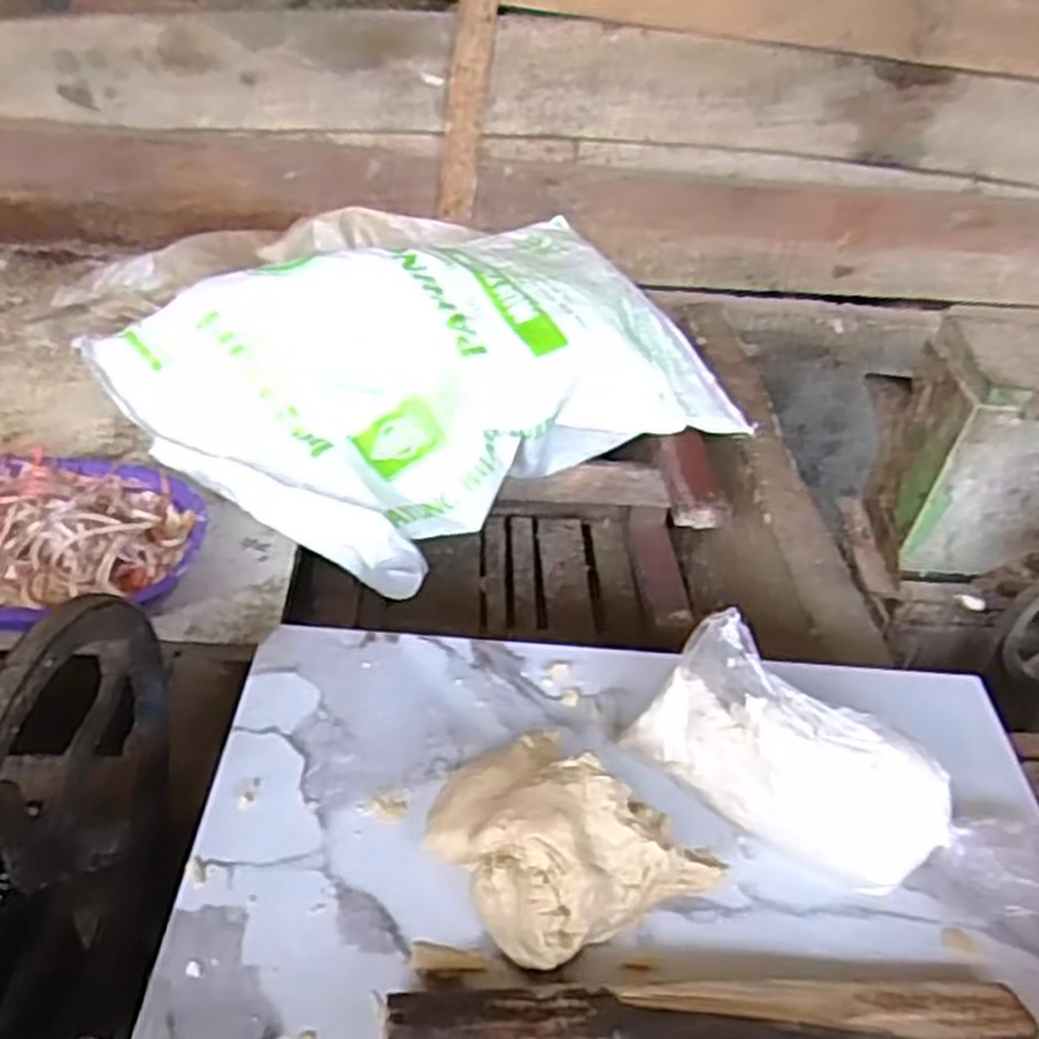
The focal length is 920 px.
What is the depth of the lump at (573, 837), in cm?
48.7
